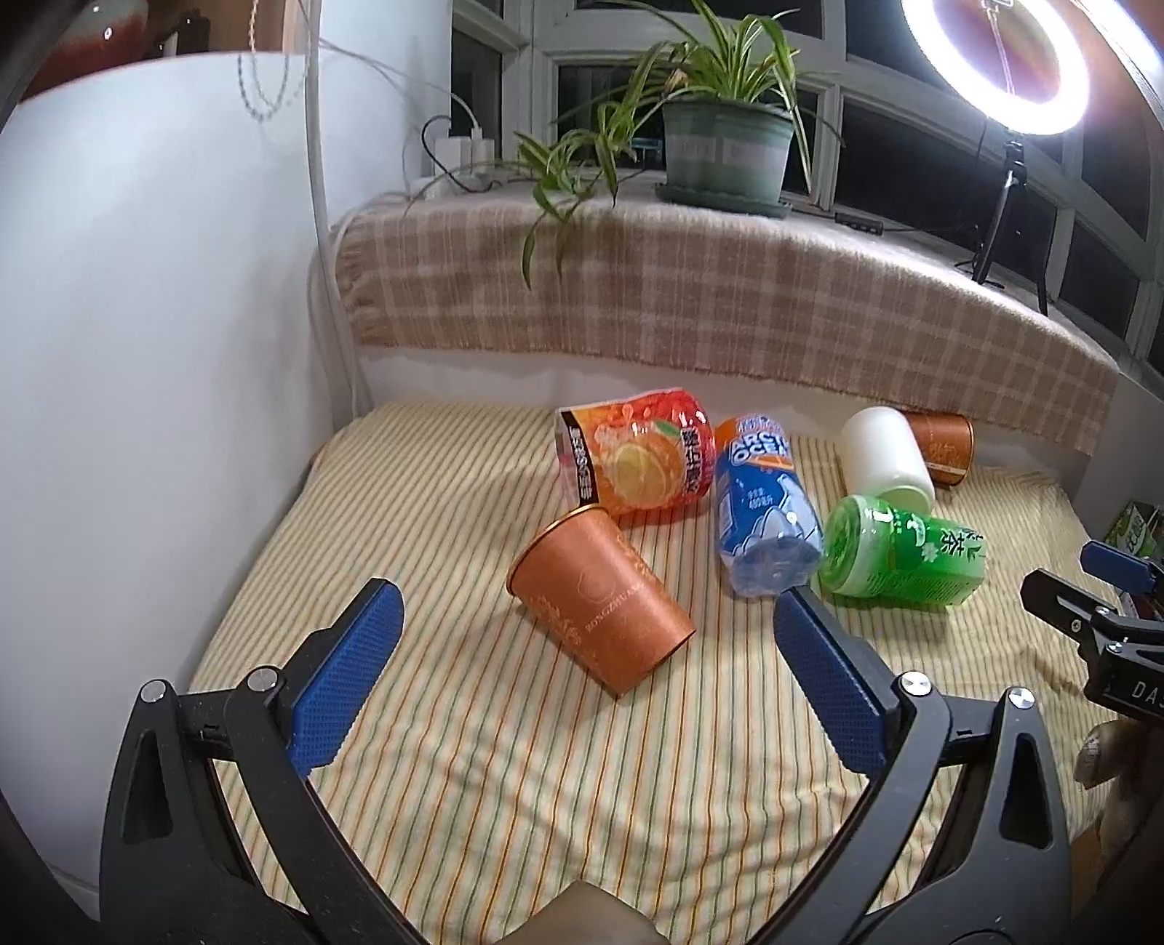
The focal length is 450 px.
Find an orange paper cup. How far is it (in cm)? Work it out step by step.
Position in the image: (580, 576)
Edges: (556, 639), (642, 559)
Span in the image = √((642 − 556)² + (639 − 559)²) = 117 px
True span ≈ 5.8 cm
Distance from the camera = focal length × true span / span in the image = 450 × 5.8 / 117 = 22.3 cm
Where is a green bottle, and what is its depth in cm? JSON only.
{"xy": [882, 549], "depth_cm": 21.9}
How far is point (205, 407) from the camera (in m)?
0.26
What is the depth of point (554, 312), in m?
0.36
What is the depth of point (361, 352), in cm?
41.6
